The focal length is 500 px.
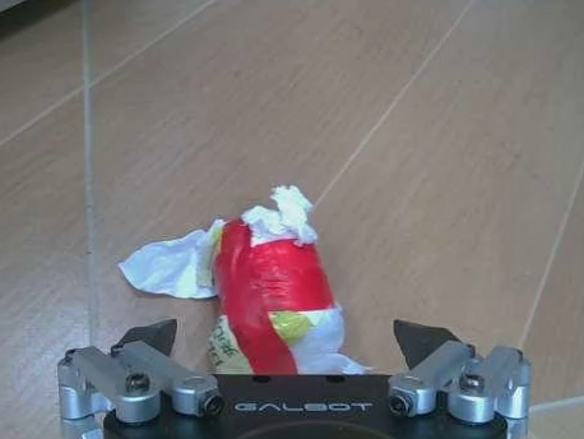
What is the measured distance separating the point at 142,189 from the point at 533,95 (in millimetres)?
317

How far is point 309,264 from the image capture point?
0.212 meters

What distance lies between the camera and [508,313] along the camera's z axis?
30.0 cm

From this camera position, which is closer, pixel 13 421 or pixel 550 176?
pixel 13 421

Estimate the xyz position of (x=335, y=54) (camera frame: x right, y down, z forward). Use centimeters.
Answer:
(3.0, -11.6, 35.0)

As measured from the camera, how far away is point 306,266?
210mm

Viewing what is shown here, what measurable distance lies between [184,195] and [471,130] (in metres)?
0.214

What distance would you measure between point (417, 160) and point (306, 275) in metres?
0.157

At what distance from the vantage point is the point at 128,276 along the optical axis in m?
0.231

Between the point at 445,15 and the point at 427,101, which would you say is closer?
the point at 427,101

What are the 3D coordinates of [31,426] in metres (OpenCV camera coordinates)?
(-0.105, 0.084, 0.194)

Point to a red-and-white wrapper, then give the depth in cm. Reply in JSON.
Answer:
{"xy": [262, 290], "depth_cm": 20.2}

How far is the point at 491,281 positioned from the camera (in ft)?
1.005

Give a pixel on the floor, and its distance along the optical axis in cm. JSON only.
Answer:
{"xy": [459, 97], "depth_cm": 37.2}

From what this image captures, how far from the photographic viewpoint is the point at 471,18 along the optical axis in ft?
1.389

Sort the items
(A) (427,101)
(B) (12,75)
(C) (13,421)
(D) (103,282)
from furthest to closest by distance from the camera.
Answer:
(A) (427,101) → (B) (12,75) → (D) (103,282) → (C) (13,421)

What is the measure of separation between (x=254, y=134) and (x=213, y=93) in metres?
0.036

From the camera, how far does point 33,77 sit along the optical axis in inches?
10.40

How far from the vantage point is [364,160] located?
1.037 ft
